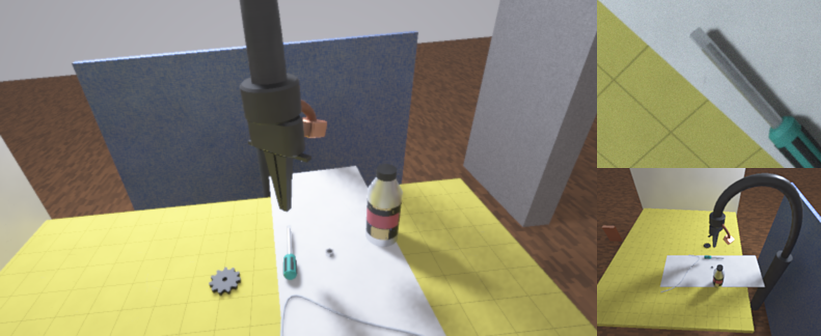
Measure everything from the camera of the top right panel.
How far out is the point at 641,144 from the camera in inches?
8.67

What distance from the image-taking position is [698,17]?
0.613 ft

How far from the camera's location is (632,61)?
203mm

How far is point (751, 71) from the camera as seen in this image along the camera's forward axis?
0.628ft

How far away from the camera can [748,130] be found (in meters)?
0.203

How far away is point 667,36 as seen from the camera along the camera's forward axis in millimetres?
193
